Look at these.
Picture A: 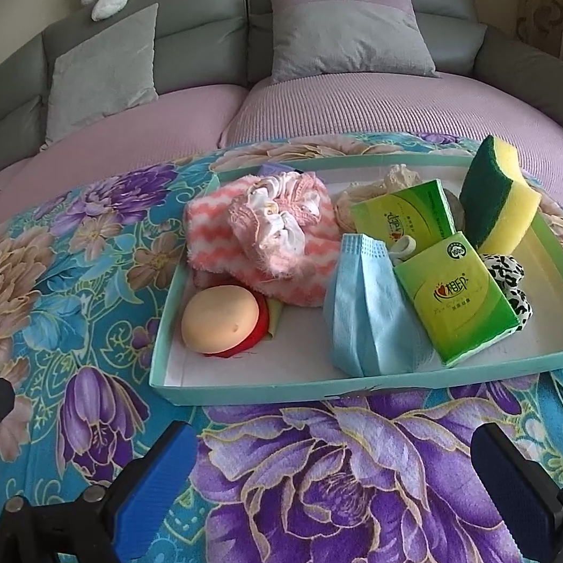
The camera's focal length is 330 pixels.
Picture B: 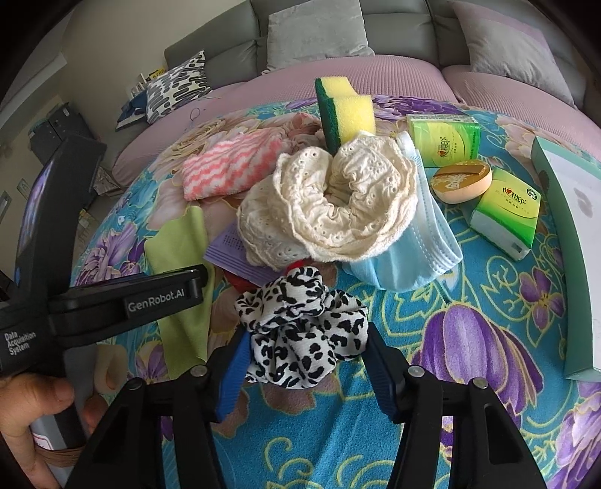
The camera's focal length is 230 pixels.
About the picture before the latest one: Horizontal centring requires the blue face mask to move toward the left.
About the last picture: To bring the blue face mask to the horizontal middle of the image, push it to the left.
